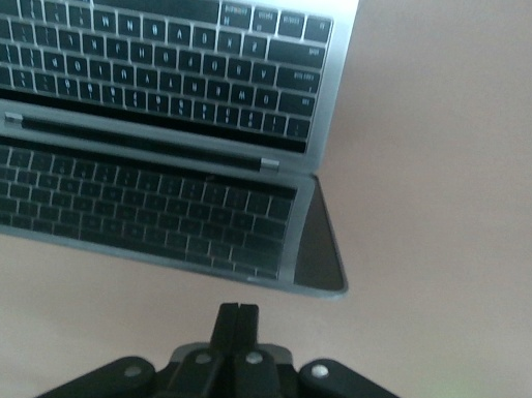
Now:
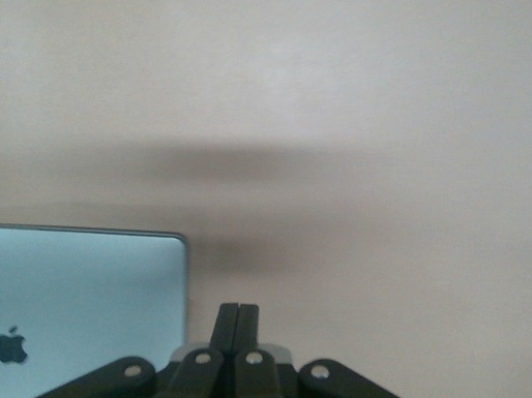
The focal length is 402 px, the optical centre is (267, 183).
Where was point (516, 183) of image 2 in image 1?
out of view
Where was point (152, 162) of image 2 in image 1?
out of view
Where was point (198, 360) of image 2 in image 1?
on the gripper
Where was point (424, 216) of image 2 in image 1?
out of view
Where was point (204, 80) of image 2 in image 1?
out of view
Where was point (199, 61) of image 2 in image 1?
out of view
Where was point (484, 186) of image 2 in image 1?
out of view
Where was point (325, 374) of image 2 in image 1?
on the gripper
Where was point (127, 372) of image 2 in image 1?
on the gripper
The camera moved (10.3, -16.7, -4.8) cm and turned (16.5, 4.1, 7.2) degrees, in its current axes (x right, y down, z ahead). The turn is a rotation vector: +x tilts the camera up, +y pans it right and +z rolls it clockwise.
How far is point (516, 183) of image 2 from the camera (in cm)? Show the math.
Match in image 1: out of view, so can't triangulate
Depth ≈ 33.8 cm
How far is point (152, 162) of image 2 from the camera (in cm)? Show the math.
Match in image 1: out of view, so can't triangulate
Depth ≈ 33.2 cm
